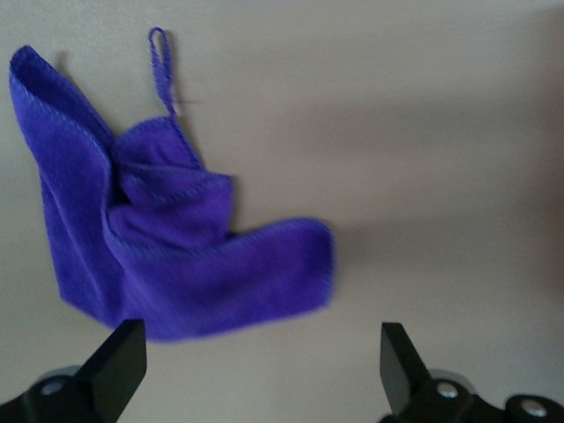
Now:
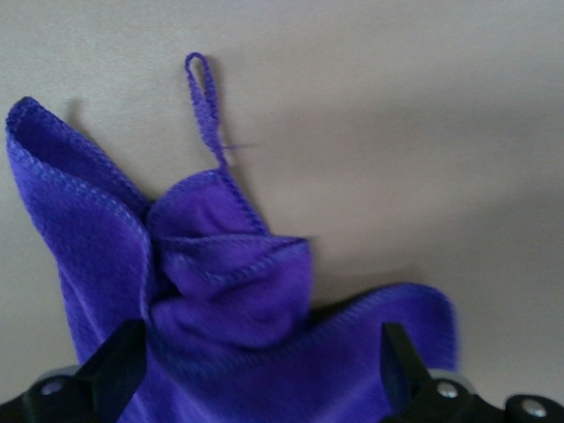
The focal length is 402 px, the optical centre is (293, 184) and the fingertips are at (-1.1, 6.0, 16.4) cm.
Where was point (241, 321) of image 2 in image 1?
[174, 228]
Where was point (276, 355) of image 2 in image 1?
[198, 254]
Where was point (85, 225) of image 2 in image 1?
[64, 148]
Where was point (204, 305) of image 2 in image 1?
[147, 213]
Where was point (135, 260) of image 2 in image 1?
[99, 177]
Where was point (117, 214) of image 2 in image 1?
[88, 142]
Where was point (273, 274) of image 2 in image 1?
[203, 199]
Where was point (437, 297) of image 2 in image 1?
[324, 230]
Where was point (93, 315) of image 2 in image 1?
[65, 215]
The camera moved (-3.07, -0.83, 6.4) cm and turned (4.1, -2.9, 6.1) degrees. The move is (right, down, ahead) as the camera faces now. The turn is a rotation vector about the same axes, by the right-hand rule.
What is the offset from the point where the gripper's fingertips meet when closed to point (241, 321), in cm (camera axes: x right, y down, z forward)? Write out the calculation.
Same point in image 1: (174, 228)
Lens distortion: small
Without the rotation = (174, 228) rotated by (-4.1, 2.9, -6.1) degrees = (201, 268)
Parallax in y = 268 − 321 = -53 px
Pixels from centre = 268 − 184 = 84 px
Depth = (focal length × move down − pixels from centre × move ahead) / parallax = (402 × (-0.83) − 84 × 6.4) / (-53) = (-333.66 − 537.6) / (-53) = -871.26 / (-53) = 16.4 cm
Right of the camera = (x − centre x) × depth / focal length = (241 − 293) × 16.4 / 402 = -2.1 cm
Down from the camera = (y − centre y) × depth / focal length = (321 − 184) × 16.4 / 402 = 5.6 cm
Offset = (right, down, depth) − fingertips = (-2.1, 5.6, 16.4) − (-1.1, 6.0, 16.4) = (-1.0, -0.4, 0.0) cm
Between the fingers? yes
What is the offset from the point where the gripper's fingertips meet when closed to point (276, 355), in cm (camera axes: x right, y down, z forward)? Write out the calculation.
Same point in image 1: (198, 254)
Lens distortion: small
Without the rotation = (198, 254) rotated by (-4.1, 2.9, -6.1) degrees = (227, 292)
Parallax in y = 292 − 355 = -63 px
Pixels from centre = 292 − 184 = 108 px
Depth = (focal length × move down − pixels from centre × move ahead) / parallax = (402 × (-0.83) − 108 × 6.4) / (-63) = (-333.66 − 691.2) / (-63) = -1024.86 / (-63) = 16.3 cm
Right of the camera = (x − centre x) × depth / focal length = (276 − 293) × 16.3 / 402 = -0.7 cm
Down from the camera = (y − centre y) × depth / focal length = (355 − 184) × 16.3 / 402 = 6.9 cm
Offset = (right, down, depth) − fingertips = (-0.7, 6.9, 16.3) − (-1.1, 6.0, 16.4) = (0.4, 0.9, -0.1) cm
Between the fingers? yes
